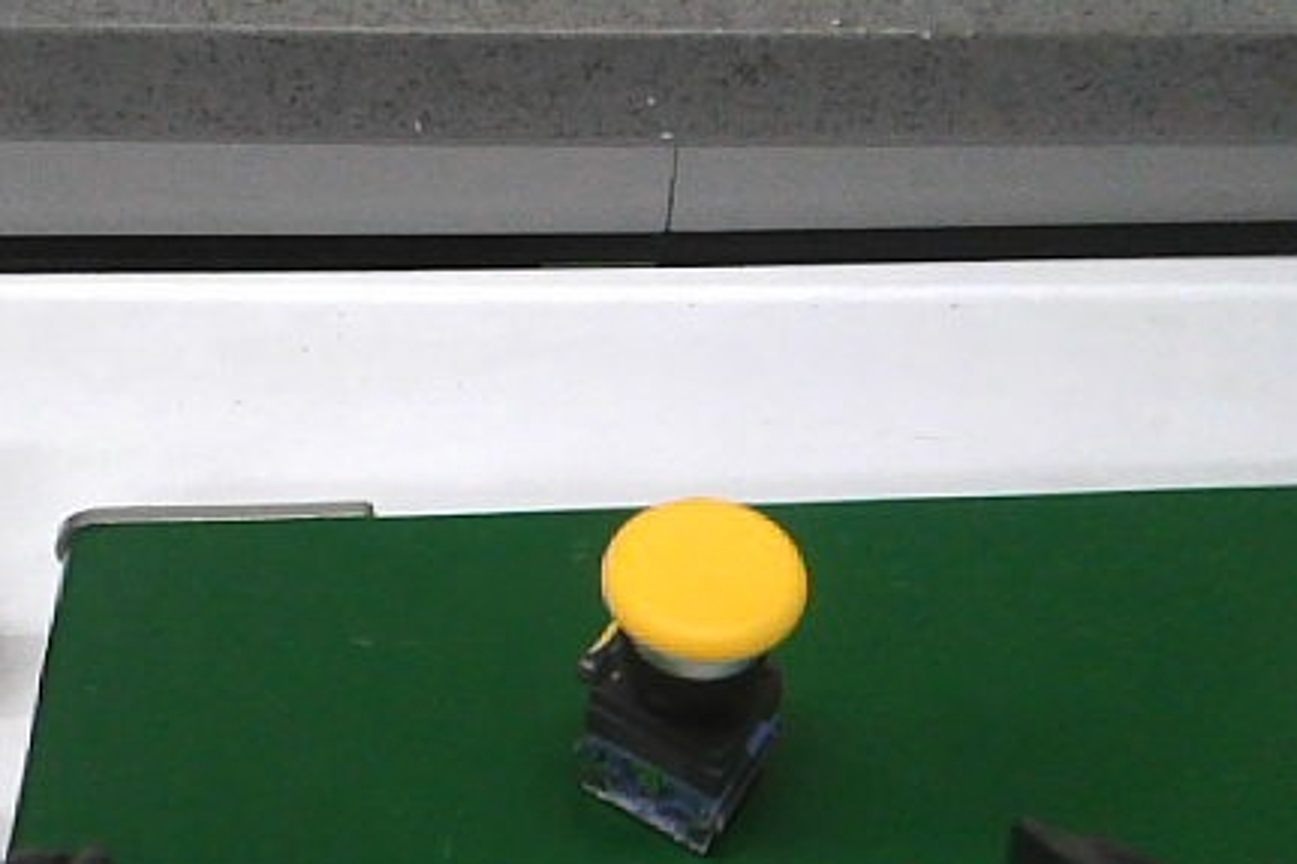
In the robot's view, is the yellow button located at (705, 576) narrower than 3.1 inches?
Yep.
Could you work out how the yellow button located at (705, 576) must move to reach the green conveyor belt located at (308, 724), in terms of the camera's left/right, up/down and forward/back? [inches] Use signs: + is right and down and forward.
[-3.3, +1.3, +2.8]
